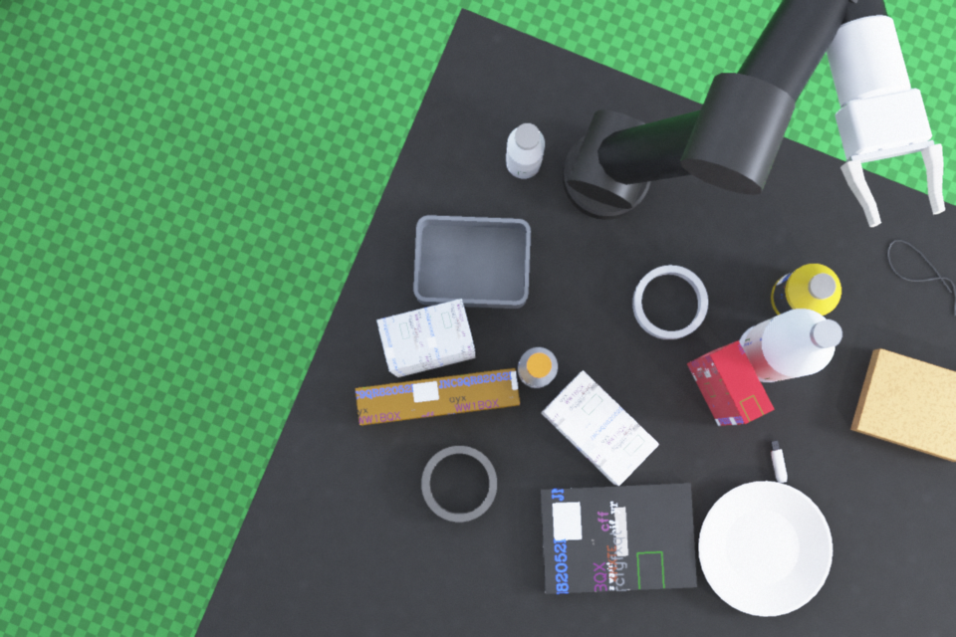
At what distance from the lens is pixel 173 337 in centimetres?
246.7

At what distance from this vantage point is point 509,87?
1.72m

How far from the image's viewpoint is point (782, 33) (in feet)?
4.33

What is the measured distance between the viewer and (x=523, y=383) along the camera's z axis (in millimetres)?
1687

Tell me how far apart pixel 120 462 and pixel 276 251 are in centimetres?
48.6

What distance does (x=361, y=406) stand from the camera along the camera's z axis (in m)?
1.65

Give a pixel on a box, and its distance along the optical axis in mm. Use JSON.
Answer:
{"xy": [730, 385], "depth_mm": 1514}

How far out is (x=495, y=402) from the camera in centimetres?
164.5

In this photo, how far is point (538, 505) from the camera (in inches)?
65.86

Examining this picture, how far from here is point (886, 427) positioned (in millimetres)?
1650

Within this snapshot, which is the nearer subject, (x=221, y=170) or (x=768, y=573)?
(x=768, y=573)

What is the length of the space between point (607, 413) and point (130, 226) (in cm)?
122.7

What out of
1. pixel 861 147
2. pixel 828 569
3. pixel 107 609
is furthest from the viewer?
pixel 107 609

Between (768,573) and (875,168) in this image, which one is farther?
(875,168)

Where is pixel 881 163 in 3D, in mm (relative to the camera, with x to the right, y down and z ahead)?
(763, -292, 2491)

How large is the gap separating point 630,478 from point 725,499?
120 millimetres

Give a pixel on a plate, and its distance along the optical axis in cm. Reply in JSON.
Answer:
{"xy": [765, 548], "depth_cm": 166.3}

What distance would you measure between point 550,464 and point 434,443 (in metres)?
0.15

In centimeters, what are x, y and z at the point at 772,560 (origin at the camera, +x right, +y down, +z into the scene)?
(37.1, 30.5, 166.1)
